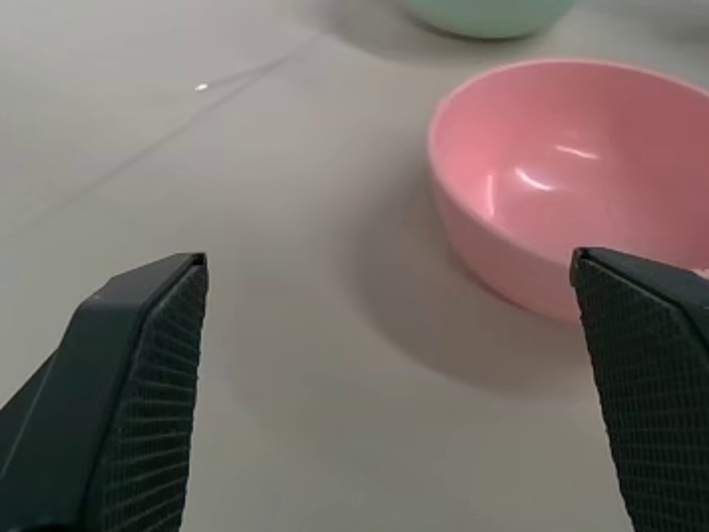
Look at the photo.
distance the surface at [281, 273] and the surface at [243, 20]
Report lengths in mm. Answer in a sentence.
The Euclidean distance from the surface at [281, 273] to the surface at [243, 20] measures 209 mm.
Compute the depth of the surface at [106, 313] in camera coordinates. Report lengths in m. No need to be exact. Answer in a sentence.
The range from the camera to the surface at [106, 313] is 0.08 m.
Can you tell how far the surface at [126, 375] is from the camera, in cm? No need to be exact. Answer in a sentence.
Relative to the camera, the surface at [126, 375] sits at a depth of 7 cm.
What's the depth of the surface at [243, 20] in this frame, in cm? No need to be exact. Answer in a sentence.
Seen from the camera, the surface at [243, 20] lies at a depth of 45 cm.
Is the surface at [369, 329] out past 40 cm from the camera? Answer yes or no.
no
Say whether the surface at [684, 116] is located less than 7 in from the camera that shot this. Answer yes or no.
no
